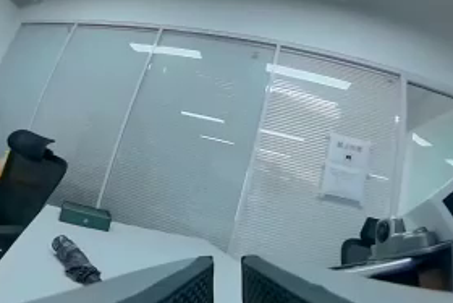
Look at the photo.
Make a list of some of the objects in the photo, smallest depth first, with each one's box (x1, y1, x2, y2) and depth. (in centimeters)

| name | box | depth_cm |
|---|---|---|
| dark green box | [60, 201, 112, 232] | 96.8 |
| black office chair | [340, 217, 380, 266] | 119.6 |
| white paper sign | [320, 134, 372, 206] | 160.4 |

